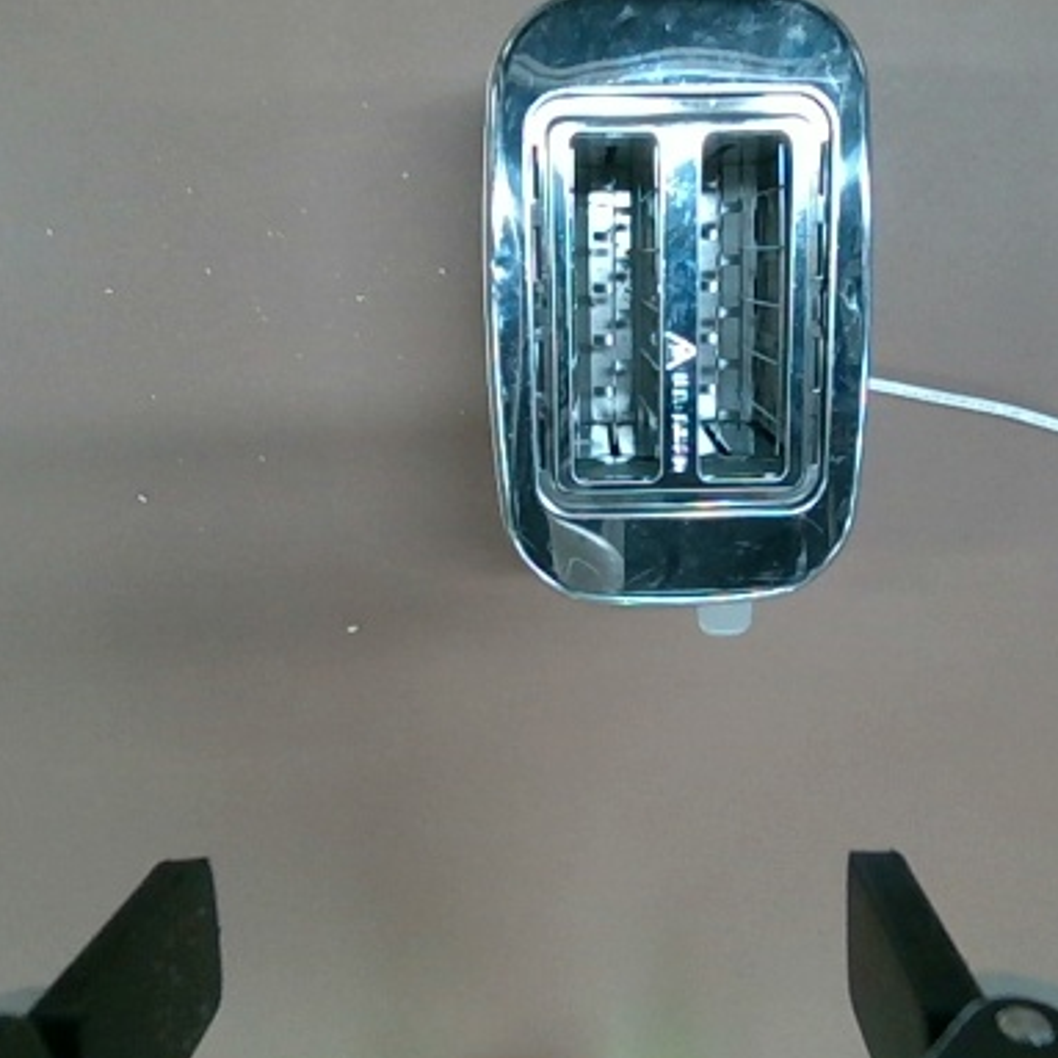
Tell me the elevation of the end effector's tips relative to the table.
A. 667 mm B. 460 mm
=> B
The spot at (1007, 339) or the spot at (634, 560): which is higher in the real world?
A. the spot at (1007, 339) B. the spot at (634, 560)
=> B
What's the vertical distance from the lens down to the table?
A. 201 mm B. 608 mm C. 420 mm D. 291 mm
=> B
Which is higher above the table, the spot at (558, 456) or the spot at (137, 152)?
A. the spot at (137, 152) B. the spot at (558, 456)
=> B
